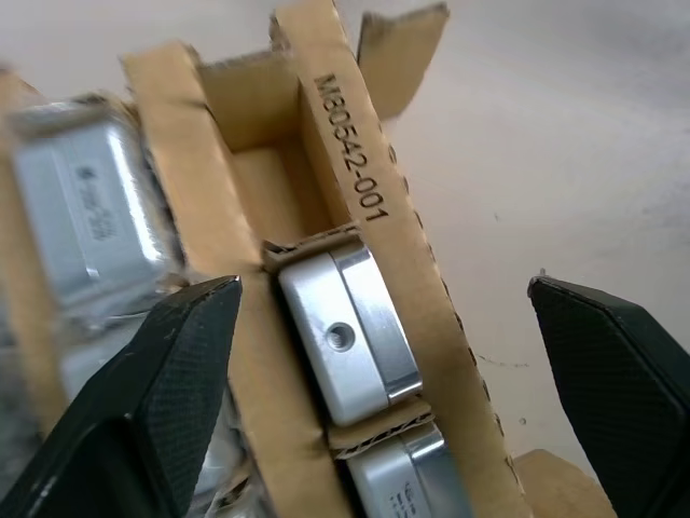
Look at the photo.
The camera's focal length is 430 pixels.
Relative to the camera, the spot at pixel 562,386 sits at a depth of 4 inches.
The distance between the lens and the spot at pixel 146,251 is 4 inches.
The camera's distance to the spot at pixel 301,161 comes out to 6 inches.
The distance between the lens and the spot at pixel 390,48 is 5 inches.
